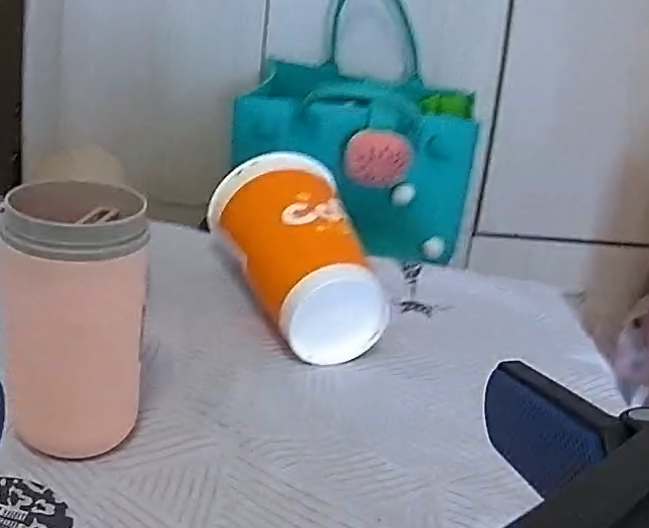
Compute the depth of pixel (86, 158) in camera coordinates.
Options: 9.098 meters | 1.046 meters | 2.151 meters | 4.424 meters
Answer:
1.046 meters
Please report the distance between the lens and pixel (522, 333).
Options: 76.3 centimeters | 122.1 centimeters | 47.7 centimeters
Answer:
47.7 centimeters
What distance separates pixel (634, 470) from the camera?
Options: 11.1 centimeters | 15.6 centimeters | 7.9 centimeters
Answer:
7.9 centimeters
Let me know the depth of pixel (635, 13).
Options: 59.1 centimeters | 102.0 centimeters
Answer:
102.0 centimeters
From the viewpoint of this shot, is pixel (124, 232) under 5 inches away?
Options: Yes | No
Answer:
No
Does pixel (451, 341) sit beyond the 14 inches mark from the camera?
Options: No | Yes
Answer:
Yes
